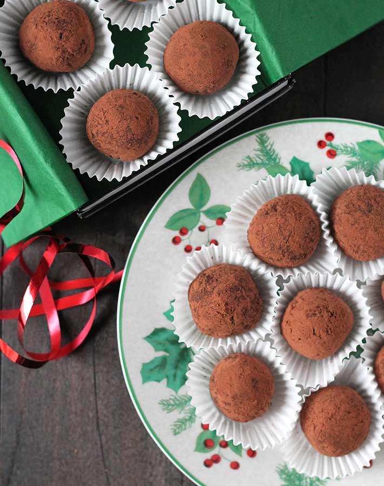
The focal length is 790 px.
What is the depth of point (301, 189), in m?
0.330
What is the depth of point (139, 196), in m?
0.351
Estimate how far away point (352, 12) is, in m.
0.311
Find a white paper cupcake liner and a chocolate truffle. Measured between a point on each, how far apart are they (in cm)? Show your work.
White paper cupcake liner: at (85, 104), depth ≈ 32.4 cm
Chocolate truffle: at (201, 57), depth ≈ 31.1 cm
Difference in the image plane ≈ 5.1 cm
Depth difference = 32.4 − 31.1 = 1.3 cm
Total distance = √(difference in the image plane² + depth difference²) = √(5.1² + 1.3²) = 5.3 cm
